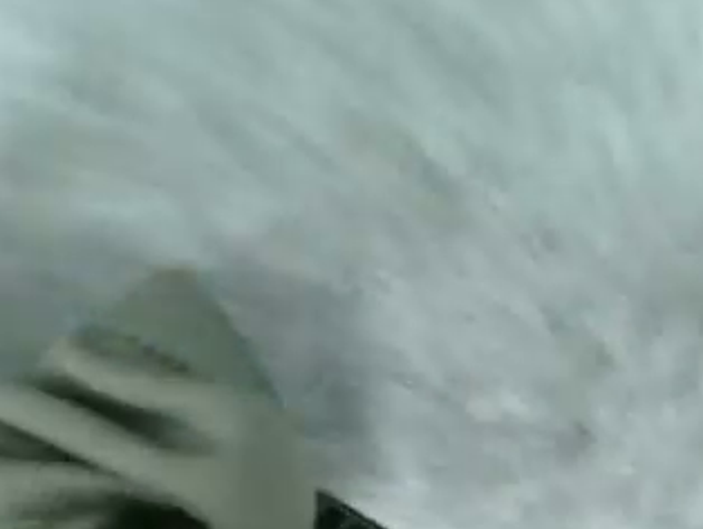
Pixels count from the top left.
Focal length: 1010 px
Let me know the depth of the spot at (554, 25). Use inches.
about 6.0in
How far is the spot at (648, 525) from where the picture was taken? Use inches.
about 6.9in
For the log: distance between the spot at (554, 25) and the spot at (648, 525)? Use inches.
about 3.4in
depth from camera for the spot at (509, 135)
Use inches.
about 6.2in
how far between the spot at (610, 245) and the spot at (509, 135)
Use inches.
about 0.9in
Depth estimate for the spot at (531, 317), please. Use inches.
about 6.5in
Please report the distance between the lens and the spot at (610, 245). Use inches.
about 6.4in
